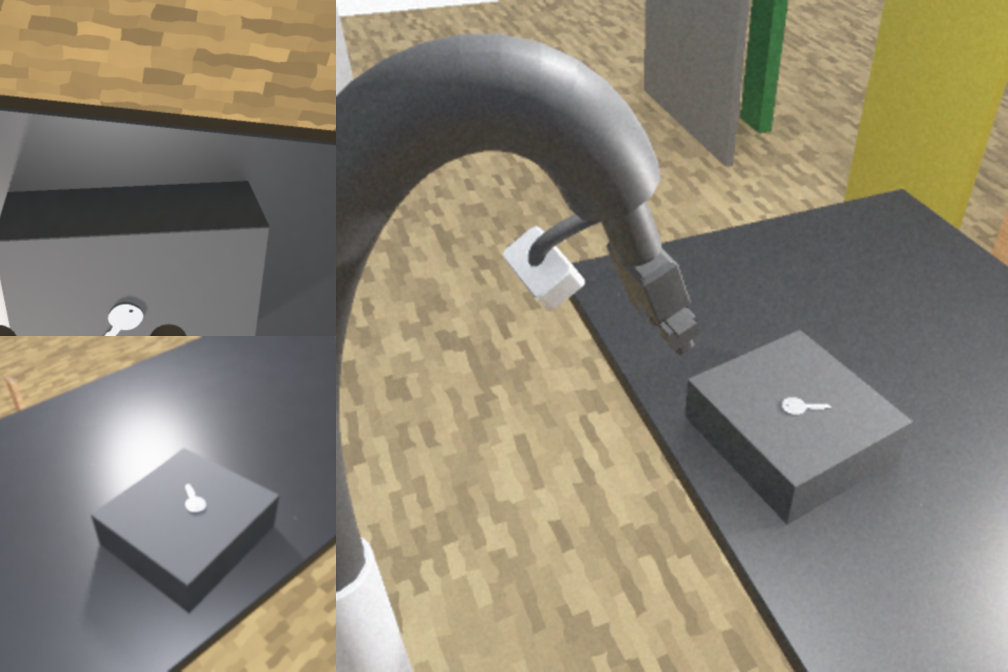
Please compare the point at (127, 46) and the key at pixel (121, 320) and say which is nearer to the camera.
the key at pixel (121, 320)
Are the camera and the point at (102, 153) separated by more than 200 millimeters?
yes
Tell me the distance from the camera to the point at (39, 197). No need to be exact.
436 millimeters
